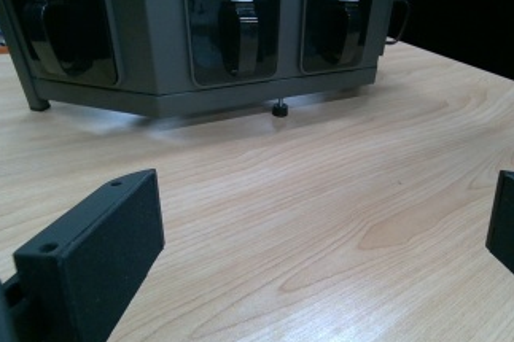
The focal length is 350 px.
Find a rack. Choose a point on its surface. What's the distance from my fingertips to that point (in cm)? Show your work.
Where the fingertips would meet: at (324, 180), depth ≈ 11.2 cm
Rack: at (153, 81), depth ≈ 29.2 cm
Ahead = object depth − fingertip depth = 29.2 − 11.2 = 18.0 cm
Right of the fingertips ≈ -12.8 cm
Down from the fingertips ≈ -7.3 cm
Straight-line distance = √(ahead² + right² + down²) = √(18.0² + (-12.8)² + (-7.3)²) = 23.3 cm
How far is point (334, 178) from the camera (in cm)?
28.9
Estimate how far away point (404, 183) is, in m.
0.291
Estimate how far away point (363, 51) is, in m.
0.395
